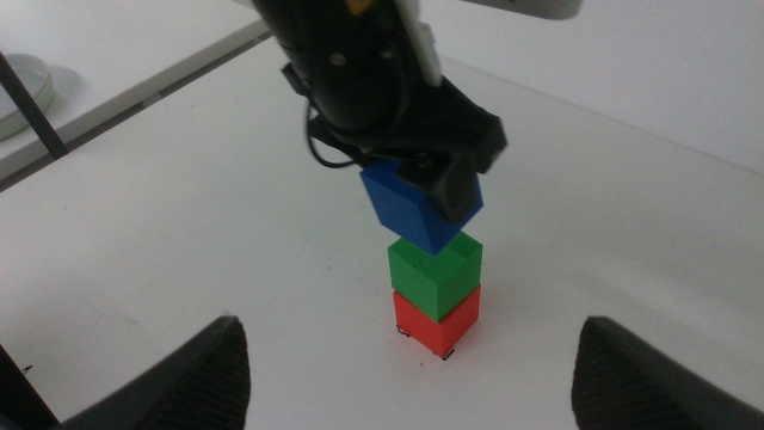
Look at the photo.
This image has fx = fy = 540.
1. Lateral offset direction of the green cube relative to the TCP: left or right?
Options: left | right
right
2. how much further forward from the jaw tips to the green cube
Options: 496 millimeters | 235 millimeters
235 millimeters
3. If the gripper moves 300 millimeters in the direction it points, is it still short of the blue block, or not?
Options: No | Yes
No
